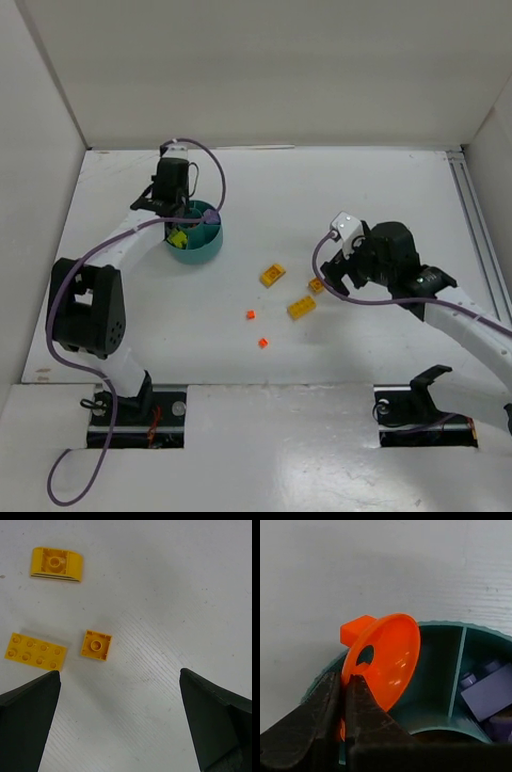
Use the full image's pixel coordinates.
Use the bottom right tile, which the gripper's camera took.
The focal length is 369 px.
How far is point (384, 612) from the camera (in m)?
0.27
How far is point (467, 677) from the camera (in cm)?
19.3
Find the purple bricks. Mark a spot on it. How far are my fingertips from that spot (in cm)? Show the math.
Where the fingertips would meet: pixel (343, 682), depth ≈ 14.9 cm
Purple bricks: pixel (496, 691), depth ≈ 18.7 cm
Forward = object depth - fingertip depth = 18.7 - 14.9 = 3.8 cm
Right of the fingertips ≈ 7.7 cm
Down from the fingertips ≈ 0.9 cm
Total distance = √(forward² + right² + down²) = √(3.8² + 7.7² + 0.9²) = 8.6 cm
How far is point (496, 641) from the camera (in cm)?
17.1
